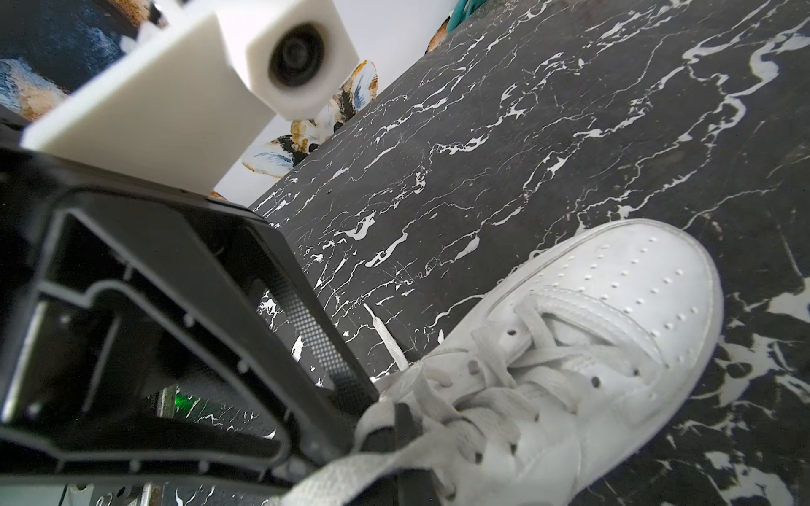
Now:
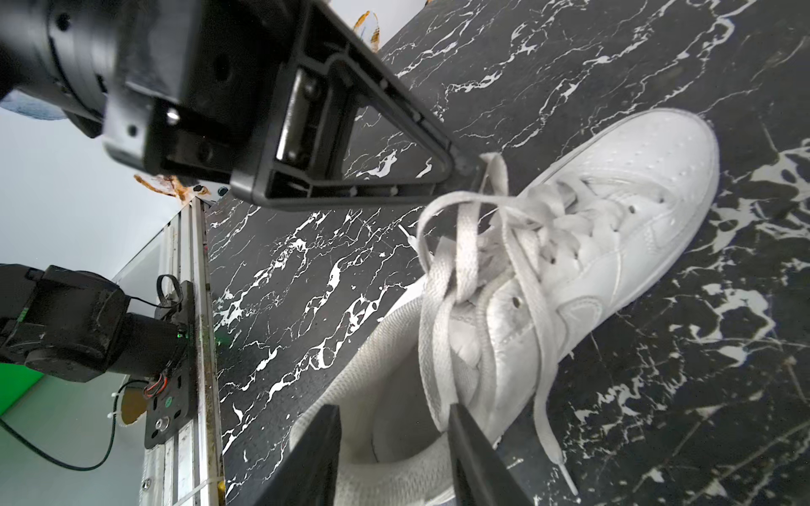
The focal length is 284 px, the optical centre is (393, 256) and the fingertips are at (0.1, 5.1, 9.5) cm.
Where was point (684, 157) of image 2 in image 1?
[671, 300]
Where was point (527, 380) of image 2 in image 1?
out of view
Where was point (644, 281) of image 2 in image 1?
[623, 452]
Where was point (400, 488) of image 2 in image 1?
out of view
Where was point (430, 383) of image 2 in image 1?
out of view
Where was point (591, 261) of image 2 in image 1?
[536, 454]
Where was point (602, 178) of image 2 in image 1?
[568, 318]
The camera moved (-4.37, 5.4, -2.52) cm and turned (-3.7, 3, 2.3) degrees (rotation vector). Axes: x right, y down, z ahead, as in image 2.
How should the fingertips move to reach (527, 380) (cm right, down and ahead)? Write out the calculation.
Same point in image 1: out of view, so can't triangulate
Depth by eye ~ 11.9 cm
Right of the camera ~ 5.7 cm
Down from the camera ~ 4.9 cm
From the fingertips = (right, down, depth) - fingertips = (5.7, 4.9, 11.9) - (0.1, 5.1, 9.5) = (5.6, -0.2, 2.4) cm
Would the fingertips close on that exact spot? no
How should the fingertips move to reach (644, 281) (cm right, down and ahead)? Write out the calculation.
Same point in image 1: (623, 452)
Lens distortion: small
Corrected for the turn = (623, 452) rotated by (3.7, -3, -2.3) degrees = (598, 411)
Shift in y = 411 - 281 = 130 px
Pixels from centre = 411 - 256 = 155 px
Depth = (focal length * move down - pixels from centre * move ahead) / shift = (284 * 5.4 - 155 * (-2.52)) / 130 = (1533.6 - (-390.6)) / 130 = 1924.2 / 130 = 14.8 cm
Right of the camera ~ 13.2 cm
Down from the camera ~ 1.2 cm
From the fingertips = (right, down, depth) - fingertips = (13.2, 1.2, 14.8) - (0.1, 5.1, 9.5) = (13.1, -3.9, 5.3) cm
Would the fingertips close on that exact spot? no
